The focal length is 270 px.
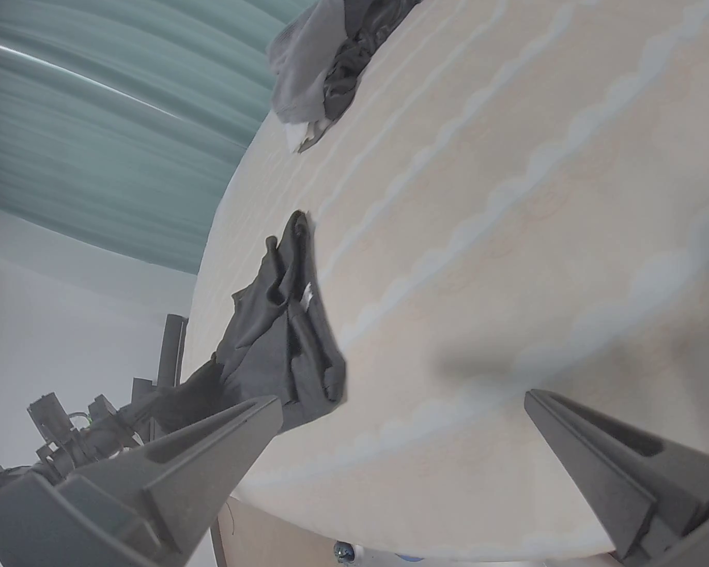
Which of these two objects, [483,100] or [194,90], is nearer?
[483,100]

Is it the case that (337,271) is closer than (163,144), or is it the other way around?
(337,271)

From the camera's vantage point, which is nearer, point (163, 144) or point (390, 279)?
point (390, 279)

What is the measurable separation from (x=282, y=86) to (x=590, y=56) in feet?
1.144

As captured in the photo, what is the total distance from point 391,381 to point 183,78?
1.873 metres

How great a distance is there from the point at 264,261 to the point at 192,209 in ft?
6.891

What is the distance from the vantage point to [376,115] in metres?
0.248

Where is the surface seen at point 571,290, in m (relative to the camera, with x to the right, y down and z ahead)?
(0.084, 0.004, 0.084)

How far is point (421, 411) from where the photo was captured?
0.130m

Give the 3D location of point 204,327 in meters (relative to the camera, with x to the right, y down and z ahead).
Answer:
(-0.461, 0.137, 0.780)

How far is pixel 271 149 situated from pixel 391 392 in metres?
0.714

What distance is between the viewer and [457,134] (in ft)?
0.499

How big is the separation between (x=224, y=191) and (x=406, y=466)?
2.189 metres

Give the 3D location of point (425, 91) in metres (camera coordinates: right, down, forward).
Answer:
(0.056, -0.165, 0.193)

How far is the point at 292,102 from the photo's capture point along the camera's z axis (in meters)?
0.307

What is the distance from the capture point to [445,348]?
0.127 m

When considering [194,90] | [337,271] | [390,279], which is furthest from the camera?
[194,90]

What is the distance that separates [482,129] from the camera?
136 mm

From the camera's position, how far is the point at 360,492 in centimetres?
14.9

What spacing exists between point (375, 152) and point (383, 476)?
0.812 feet

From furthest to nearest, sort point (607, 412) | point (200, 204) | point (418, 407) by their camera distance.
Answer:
point (200, 204), point (418, 407), point (607, 412)

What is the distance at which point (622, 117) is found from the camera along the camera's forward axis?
69 millimetres

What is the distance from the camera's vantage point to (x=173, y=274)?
251.8 cm
